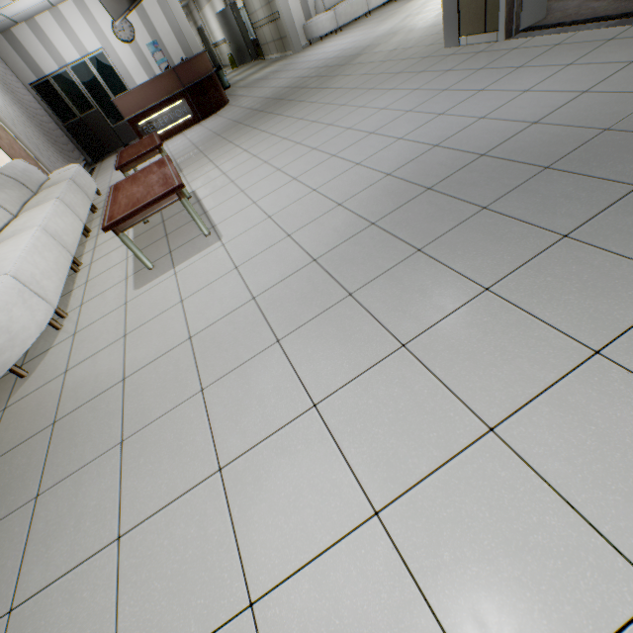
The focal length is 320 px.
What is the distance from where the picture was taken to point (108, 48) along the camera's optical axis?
9.13 meters

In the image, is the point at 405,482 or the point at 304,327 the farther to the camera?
the point at 304,327

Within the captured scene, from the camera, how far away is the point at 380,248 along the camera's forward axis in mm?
2051

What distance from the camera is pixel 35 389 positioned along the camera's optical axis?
2.39 m

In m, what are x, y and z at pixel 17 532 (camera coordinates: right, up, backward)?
(-1.48, -1.07, -1.56)

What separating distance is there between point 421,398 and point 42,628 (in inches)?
67.9

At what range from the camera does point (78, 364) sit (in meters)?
2.41

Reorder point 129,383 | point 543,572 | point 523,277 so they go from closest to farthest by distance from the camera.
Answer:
point 543,572 → point 523,277 → point 129,383

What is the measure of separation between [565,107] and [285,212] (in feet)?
7.62

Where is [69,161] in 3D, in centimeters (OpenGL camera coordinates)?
(-645, 405, -827)

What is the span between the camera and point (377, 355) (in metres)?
1.51

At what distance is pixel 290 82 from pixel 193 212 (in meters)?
6.46

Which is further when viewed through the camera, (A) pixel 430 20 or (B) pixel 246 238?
(A) pixel 430 20

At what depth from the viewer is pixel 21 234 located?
3.39 m

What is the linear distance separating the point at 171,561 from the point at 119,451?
2.34 ft

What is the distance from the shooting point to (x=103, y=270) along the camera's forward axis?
11.7 feet

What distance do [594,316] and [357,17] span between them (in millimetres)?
13678

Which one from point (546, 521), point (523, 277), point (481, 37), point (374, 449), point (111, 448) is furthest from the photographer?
point (481, 37)

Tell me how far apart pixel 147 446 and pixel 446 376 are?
151cm

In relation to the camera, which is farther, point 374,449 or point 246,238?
point 246,238

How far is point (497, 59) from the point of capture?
11.8 ft

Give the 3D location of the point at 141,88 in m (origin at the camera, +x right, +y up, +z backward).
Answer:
(-4.07, 5.31, -7.38)

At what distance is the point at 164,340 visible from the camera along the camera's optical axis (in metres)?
2.22
